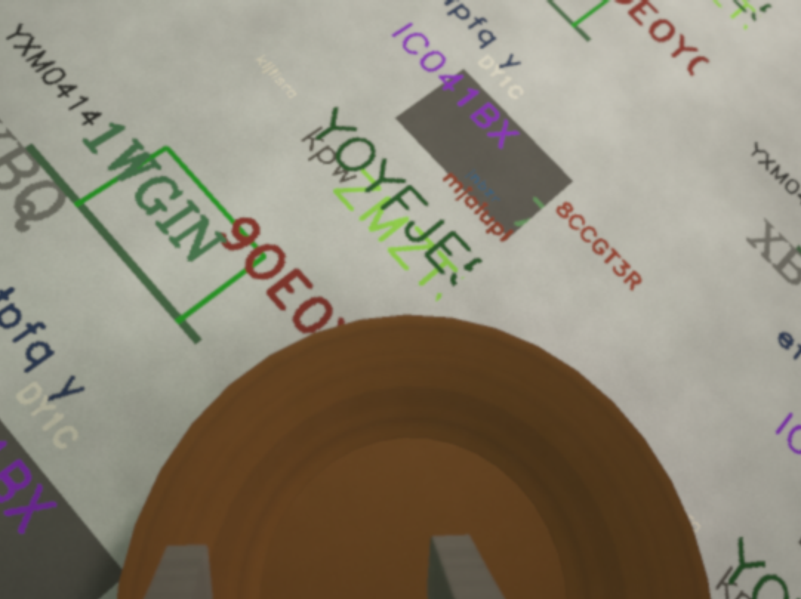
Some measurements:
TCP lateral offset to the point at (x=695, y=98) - 7 inches to the right
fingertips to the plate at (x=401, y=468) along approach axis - 3 inches
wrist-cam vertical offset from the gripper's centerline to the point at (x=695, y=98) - 4 inches up
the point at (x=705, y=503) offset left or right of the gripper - 6 inches to the right
